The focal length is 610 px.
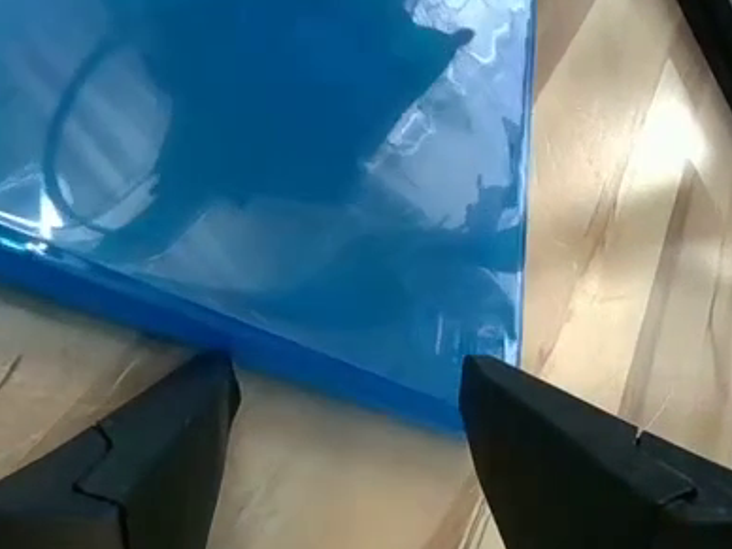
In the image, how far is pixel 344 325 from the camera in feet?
0.368

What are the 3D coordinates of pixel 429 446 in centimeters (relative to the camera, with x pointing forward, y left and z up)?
(12.4, -1.2, -3.4)

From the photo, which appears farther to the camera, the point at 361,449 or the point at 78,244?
the point at 361,449

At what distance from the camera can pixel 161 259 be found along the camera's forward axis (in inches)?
3.60

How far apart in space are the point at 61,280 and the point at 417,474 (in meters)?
0.076

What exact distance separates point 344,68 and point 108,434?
0.304ft

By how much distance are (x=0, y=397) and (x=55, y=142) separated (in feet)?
0.122

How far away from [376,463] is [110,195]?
6.8 cm

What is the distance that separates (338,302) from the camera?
0.113m

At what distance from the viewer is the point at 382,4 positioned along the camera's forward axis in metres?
0.144

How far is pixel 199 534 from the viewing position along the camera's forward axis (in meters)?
0.083

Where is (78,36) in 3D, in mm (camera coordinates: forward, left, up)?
(91, 45, 37)

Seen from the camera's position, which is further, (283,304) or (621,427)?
(283,304)

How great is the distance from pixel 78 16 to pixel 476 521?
4.68 inches

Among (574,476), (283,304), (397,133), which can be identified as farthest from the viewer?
(397,133)

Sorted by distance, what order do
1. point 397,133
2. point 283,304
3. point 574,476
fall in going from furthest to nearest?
point 397,133
point 283,304
point 574,476

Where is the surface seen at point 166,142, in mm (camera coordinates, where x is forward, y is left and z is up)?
(99, 33, 22)

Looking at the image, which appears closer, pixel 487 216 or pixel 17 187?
pixel 17 187

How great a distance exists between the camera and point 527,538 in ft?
0.287

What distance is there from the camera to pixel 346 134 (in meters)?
0.127

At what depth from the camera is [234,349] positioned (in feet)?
0.324

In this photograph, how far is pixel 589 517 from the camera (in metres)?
0.074
